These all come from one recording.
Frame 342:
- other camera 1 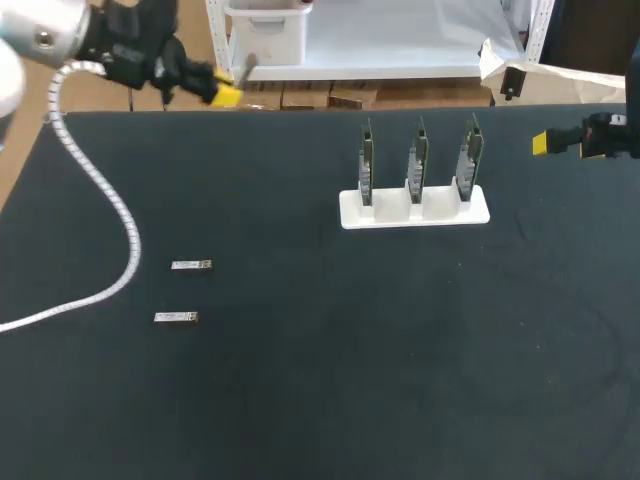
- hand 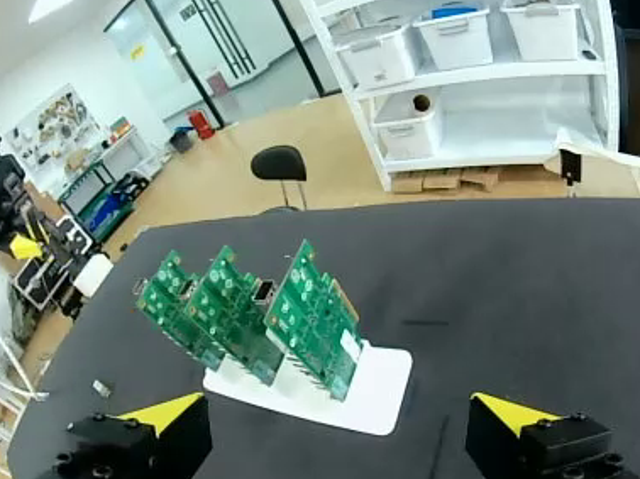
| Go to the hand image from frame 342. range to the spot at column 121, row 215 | 3.5 meters |
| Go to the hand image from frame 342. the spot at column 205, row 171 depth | 3.3 meters |
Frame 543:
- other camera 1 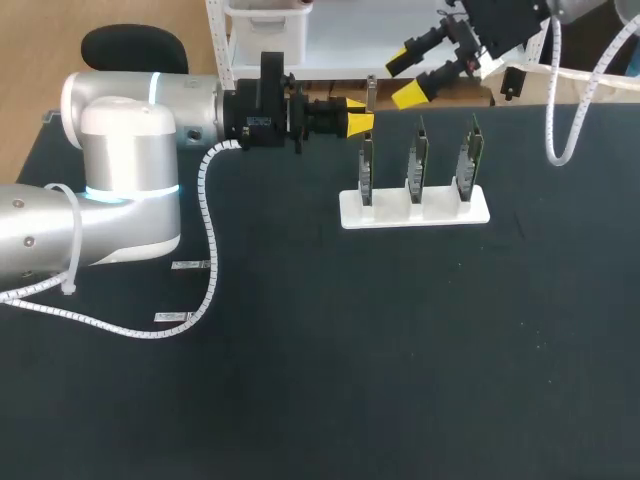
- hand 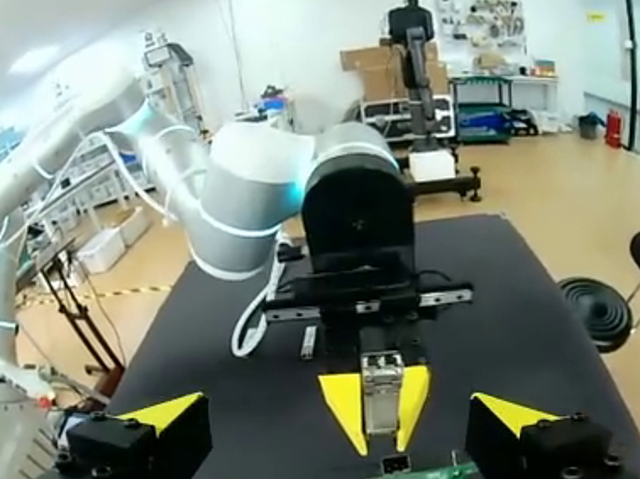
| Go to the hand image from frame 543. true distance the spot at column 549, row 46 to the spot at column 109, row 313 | 5.1 meters |
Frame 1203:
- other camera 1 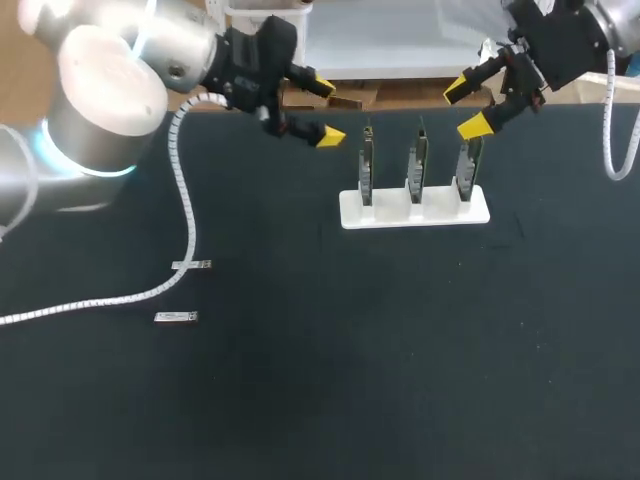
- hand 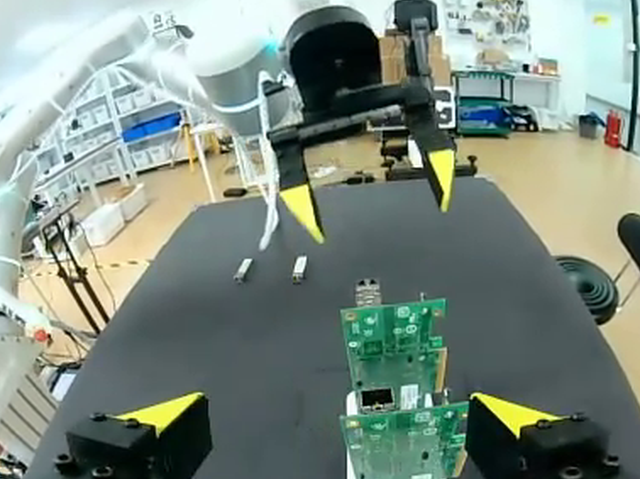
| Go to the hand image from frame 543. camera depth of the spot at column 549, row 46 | 3.2 meters |
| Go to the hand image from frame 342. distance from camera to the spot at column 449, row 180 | 1.6 meters |
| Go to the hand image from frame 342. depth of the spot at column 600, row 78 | 1.1 meters |
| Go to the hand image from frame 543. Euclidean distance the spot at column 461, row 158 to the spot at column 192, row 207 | 3.2 meters |
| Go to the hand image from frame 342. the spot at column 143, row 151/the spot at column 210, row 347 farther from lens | the spot at column 143, row 151 |
